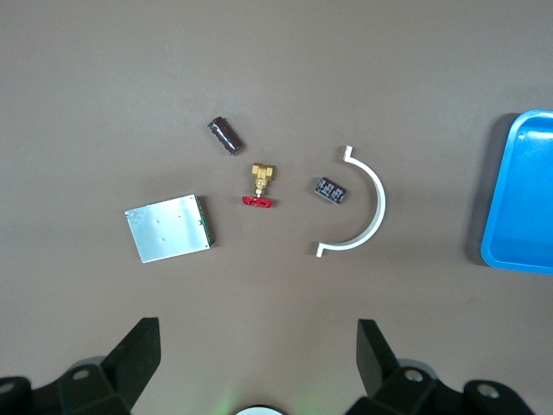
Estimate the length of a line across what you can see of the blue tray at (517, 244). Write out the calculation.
True size ≈ 25.0 cm
Edges: (517, 118), (517, 270)
Size in pixels = 270 − 118 = 152 px
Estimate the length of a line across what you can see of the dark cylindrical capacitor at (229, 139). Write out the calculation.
True size ≈ 6.2 cm
Edges: (214, 120), (238, 150)
Size in pixels = √((238 − 214)² + (150 − 120)²) = 38 px
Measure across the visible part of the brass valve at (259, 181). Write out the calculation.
True size ≈ 5.6 cm
Edges: (257, 196), (263, 164)
Size in pixels = √((263 − 257)² + (196 − 164)²) = 33 px
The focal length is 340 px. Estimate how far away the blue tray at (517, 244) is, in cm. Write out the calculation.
Depth = focal length × true size ÷ size in pixels = 340 × 25.0 ÷ 152 = 55.9 cm
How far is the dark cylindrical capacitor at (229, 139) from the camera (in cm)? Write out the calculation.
Depth = focal length × true size ÷ size in pixels = 340 × 6.2 ÷ 38 = 55.5 cm
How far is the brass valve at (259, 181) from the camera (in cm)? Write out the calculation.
Depth = focal length × true size ÷ size in pixels = 340 × 5.6 ÷ 33 = 57.7 cm
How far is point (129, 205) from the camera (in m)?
0.617
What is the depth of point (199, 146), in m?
0.588
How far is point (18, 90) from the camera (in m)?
0.586
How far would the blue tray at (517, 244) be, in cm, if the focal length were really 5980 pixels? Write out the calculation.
Depth = focal length × true size ÷ size in pixels = 5980 × 25.0 ÷ 152 = 983.6 cm
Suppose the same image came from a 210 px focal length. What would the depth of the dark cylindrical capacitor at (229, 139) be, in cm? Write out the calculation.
Depth = focal length × true size ÷ size in pixels = 210 × 6.2 ÷ 38 = 34.3 cm
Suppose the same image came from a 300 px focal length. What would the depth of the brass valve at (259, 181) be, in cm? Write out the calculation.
Depth = focal length × true size ÷ size in pixels = 300 × 5.6 ÷ 33 = 50.9 cm
